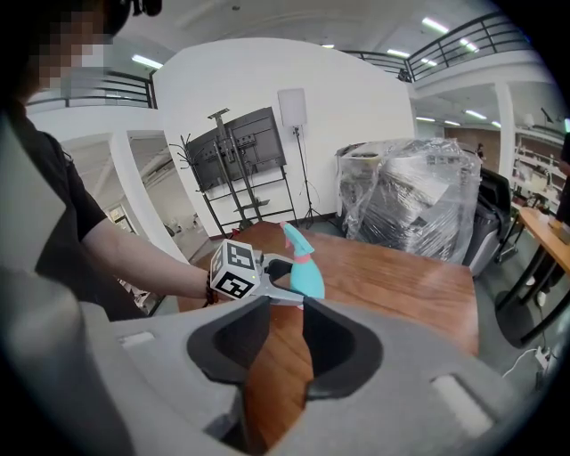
Input: Would the surface at (393, 127) be farther from the viewpoint than the surface at (366, 221)?
Output: yes
Input: What's the z-distance of the surface at (311, 143) from the camera?
Output: approximately 1.44 m
Input: Estimate the camera's range to the surface at (379, 240).
Output: approximately 0.54 m
